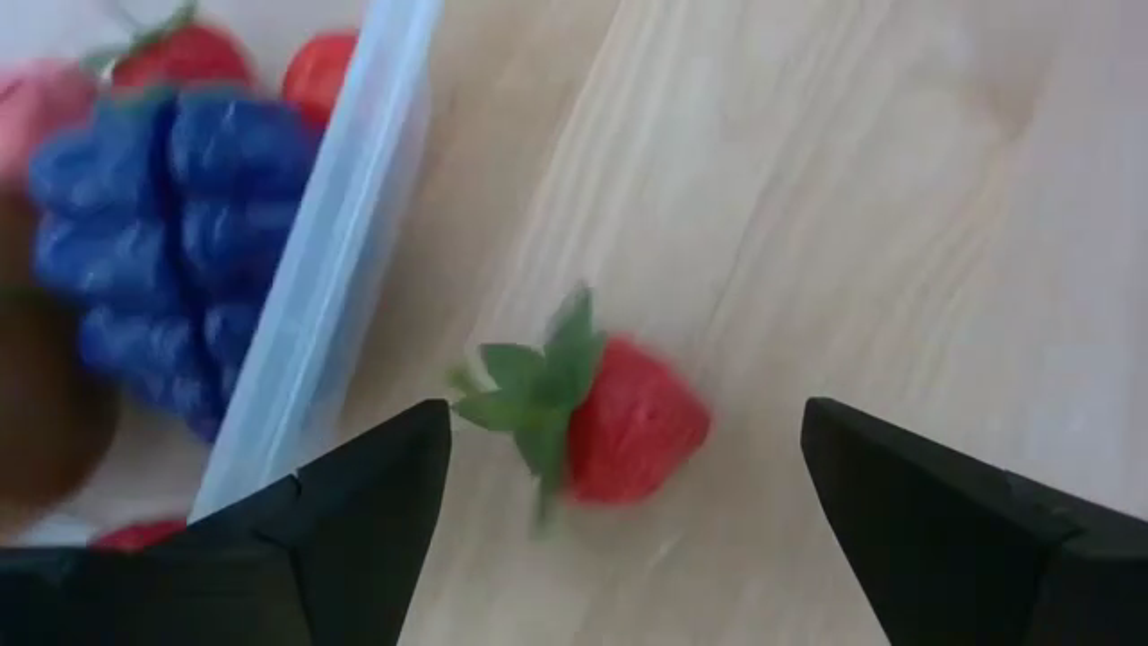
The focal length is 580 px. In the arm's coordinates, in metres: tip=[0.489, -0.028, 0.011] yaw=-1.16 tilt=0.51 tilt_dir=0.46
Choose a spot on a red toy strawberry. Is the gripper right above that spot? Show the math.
Red toy strawberry: pixel (626, 422)
Going straight down, the gripper lands at: (632, 429)
Offset right in the image ≈ -0.002 m
Offset up in the image ≈ 0.001 m
Image right, in the arm's axes = (cos(yaw), sin(yaw)) = (cos(-1.16), sin(-1.16)) = (0.399, -0.917)
Image up, in the arm's axes = (-sin(yaw), cos(yaw)) = (0.917, 0.399)
Move = offset right × image right + offset up × image up = -0.002 × (0.399, -0.917) + 0.001 × (0.917, 0.399) = (0.000, 0.002) m
Target = tip + move = (0.489, -0.028) + (0.000, 0.002) = (0.489, -0.026) m
Length of the move = √(0.000² + 0.002²) = 0.002 m
Lined up (within 0.02 m)? 0.002 < 0.02, so yes
